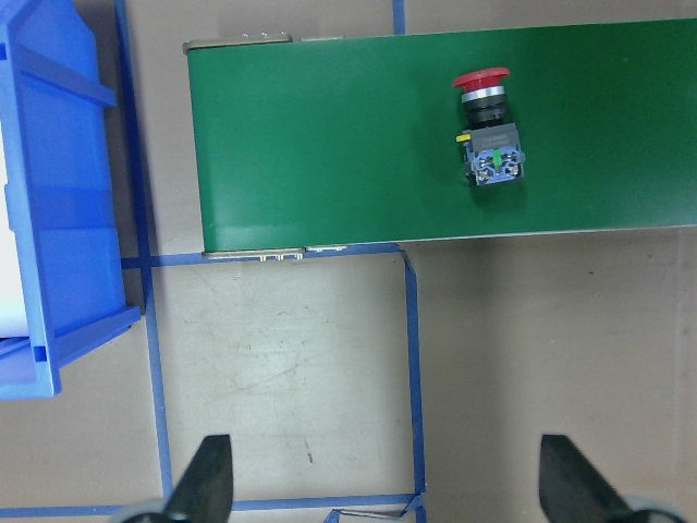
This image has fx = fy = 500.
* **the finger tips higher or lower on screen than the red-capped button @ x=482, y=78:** lower
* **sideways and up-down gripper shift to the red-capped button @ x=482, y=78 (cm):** 7.8 to the right, 16.4 up
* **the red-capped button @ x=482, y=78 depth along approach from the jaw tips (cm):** 21.6
